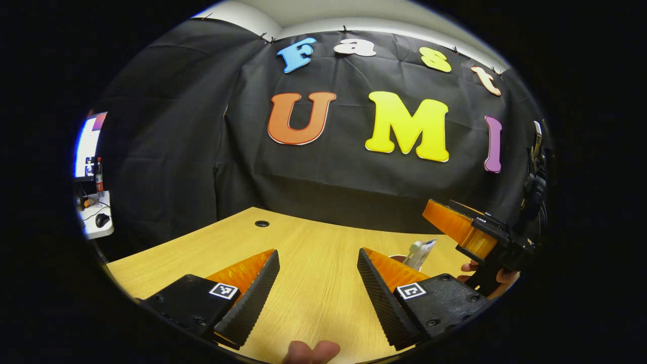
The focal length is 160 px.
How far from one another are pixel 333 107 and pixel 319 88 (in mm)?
154

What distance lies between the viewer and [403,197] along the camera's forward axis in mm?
589

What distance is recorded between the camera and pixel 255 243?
380mm

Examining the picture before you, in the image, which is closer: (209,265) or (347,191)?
(209,265)

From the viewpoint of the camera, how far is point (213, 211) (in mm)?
674

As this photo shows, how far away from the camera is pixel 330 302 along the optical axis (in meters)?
0.216

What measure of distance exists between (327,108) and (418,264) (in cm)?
70.7

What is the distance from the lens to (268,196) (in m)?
0.709

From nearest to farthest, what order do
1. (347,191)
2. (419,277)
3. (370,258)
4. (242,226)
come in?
(419,277) → (370,258) → (242,226) → (347,191)

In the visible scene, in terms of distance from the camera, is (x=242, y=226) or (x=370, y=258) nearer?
(x=370, y=258)

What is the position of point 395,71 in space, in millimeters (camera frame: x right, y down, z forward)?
(357, -629, 530)

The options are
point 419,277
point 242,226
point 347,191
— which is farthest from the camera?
point 347,191

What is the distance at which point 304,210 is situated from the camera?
0.683 m

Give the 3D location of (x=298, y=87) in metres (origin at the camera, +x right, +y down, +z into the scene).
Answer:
(-0.115, -0.559, 0.666)

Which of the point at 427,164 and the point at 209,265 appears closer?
the point at 209,265

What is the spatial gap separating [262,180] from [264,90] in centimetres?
53.3

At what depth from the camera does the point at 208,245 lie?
0.306 meters

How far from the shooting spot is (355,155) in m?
0.620

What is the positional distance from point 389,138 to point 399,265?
0.596 metres

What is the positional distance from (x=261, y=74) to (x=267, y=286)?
986 mm

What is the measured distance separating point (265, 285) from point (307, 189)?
57.8cm

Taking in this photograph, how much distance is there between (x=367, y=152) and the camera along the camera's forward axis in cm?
60.8

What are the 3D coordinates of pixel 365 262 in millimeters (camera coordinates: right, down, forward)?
(37, 74, 120)
